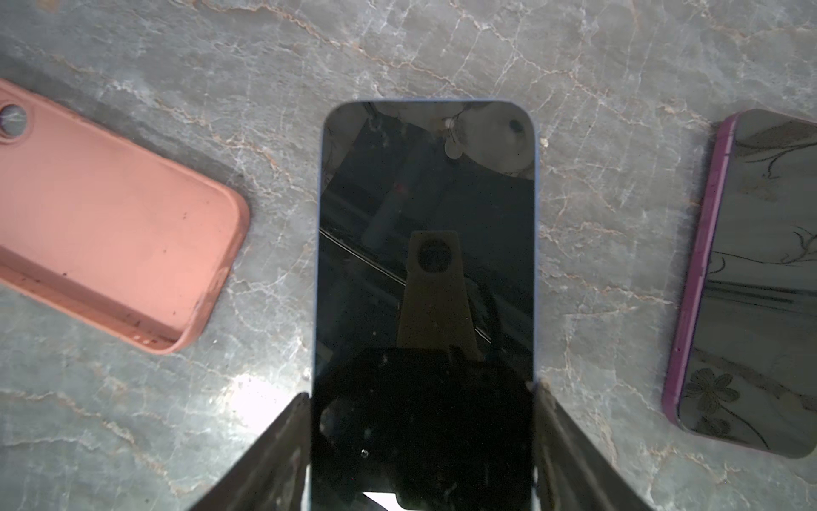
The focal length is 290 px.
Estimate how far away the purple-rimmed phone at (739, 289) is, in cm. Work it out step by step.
Actual span ≈ 14.5 cm
Edges: (739, 112), (739, 444)
Apparent span = 444 − 112 = 332 px
Distance = focal length × actual span ÷ apparent span = 290 × 14.5 ÷ 332 = 12.7 cm
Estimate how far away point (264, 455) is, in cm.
6.9
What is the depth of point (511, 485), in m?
0.083
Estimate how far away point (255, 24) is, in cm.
13.8
